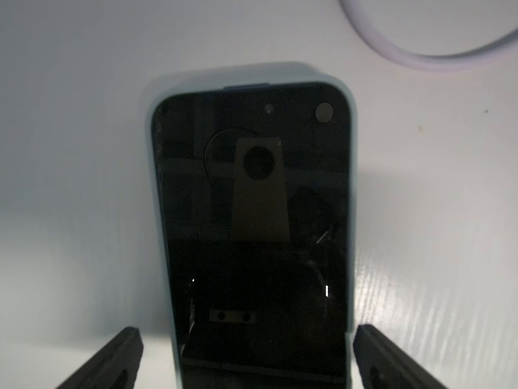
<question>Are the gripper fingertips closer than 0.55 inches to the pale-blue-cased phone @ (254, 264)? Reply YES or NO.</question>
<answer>NO</answer>
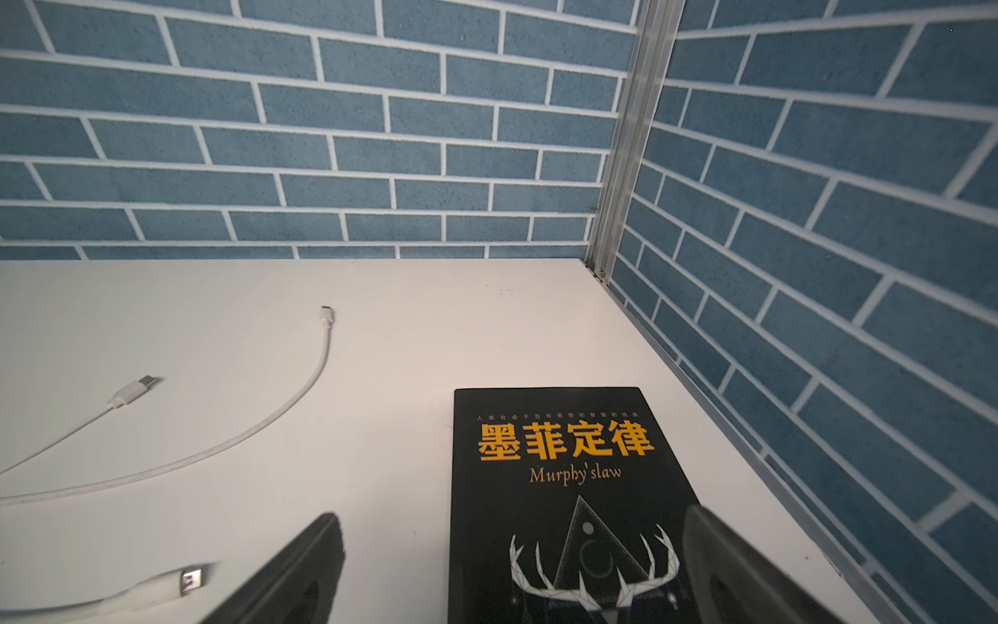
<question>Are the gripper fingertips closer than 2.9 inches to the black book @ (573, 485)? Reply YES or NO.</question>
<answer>NO</answer>
